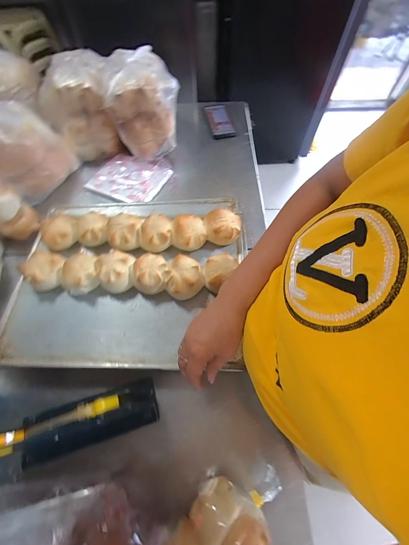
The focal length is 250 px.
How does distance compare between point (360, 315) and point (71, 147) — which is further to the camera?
point (71, 147)

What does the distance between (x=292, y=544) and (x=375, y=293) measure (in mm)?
401

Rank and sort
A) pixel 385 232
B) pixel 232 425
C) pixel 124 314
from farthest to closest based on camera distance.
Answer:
pixel 124 314 → pixel 232 425 → pixel 385 232

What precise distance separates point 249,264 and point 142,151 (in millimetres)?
531

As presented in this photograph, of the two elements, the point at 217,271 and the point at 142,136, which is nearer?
the point at 217,271

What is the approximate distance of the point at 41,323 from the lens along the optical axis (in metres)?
0.468

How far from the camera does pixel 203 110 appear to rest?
80.2cm

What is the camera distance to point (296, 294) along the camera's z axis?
0.219m

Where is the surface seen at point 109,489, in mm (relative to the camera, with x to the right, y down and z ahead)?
(-140, 322, 365)

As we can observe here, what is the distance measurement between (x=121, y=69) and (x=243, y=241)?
0.524 meters

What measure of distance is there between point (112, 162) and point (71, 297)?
0.418 metres

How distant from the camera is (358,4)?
1078 mm

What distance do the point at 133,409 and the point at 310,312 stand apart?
0.350m

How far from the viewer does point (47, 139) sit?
0.611 metres

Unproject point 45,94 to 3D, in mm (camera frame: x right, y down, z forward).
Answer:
(-410, -460, 635)

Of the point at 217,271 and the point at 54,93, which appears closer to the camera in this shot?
the point at 217,271

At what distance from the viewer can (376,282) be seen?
0.544 feet

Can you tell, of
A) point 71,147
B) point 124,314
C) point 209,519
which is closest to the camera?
point 209,519

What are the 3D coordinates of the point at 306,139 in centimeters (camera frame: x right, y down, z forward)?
(64.0, -83.2, 153.9)

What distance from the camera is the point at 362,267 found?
0.575 ft

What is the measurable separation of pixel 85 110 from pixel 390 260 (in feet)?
2.522

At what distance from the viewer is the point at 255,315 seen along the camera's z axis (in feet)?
0.994

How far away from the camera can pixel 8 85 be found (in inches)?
26.10
